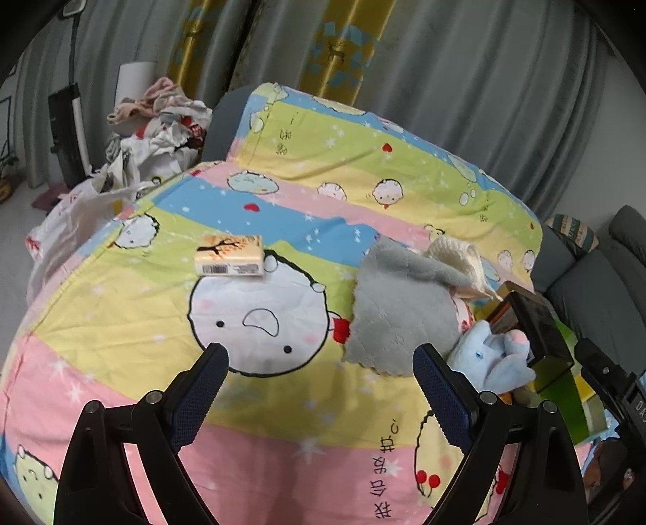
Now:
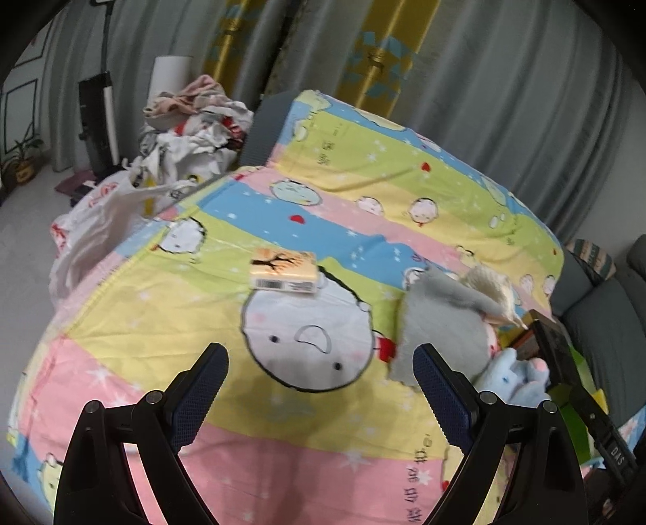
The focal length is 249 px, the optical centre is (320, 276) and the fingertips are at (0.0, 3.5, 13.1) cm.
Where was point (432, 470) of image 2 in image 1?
[402, 459]
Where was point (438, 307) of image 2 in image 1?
[395, 281]
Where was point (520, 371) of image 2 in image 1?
[497, 346]
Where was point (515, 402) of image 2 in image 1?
[492, 379]
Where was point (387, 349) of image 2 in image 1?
[343, 329]
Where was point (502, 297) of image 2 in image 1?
[469, 268]
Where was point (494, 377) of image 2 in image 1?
[466, 353]
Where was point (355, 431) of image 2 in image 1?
[309, 417]
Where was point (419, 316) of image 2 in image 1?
[373, 292]
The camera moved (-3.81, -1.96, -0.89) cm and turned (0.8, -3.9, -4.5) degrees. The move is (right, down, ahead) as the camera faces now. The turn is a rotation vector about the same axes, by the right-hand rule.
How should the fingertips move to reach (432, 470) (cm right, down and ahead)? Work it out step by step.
Same point in image 1: (402, 459)
Lens distortion: too large to triangulate
Depth by eye ≈ 16.8 cm
Right of the camera ≈ 10.9 cm
Down from the camera ≈ 18.8 cm
Offset = (right, down, depth) − fingertips = (10.9, 18.8, 16.8) − (0.0, 3.5, 13.1) = (10.9, 15.3, 3.7) cm
Between the fingers? no
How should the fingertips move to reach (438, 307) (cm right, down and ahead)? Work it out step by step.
Same point in image 1: (395, 281)
Lens distortion: too large to triangulate
Depth by eye ≈ 25.4 cm
Right of the camera ≈ 13.1 cm
Down from the camera ≈ 3.4 cm
Offset = (right, down, depth) − fingertips = (13.1, 3.4, 25.4) − (0.0, 3.5, 13.1) = (13.1, -0.1, 12.3) cm
Between the fingers? no
